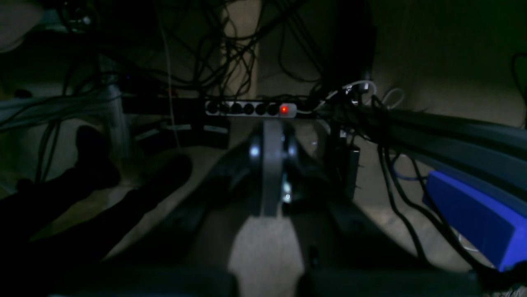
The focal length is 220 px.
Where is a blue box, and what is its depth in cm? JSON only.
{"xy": [473, 219], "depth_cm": 19.5}
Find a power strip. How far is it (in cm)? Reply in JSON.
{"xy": [251, 109], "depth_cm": 76.2}
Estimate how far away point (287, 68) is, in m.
0.789
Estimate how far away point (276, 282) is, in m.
1.011
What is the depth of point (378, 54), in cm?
75.6
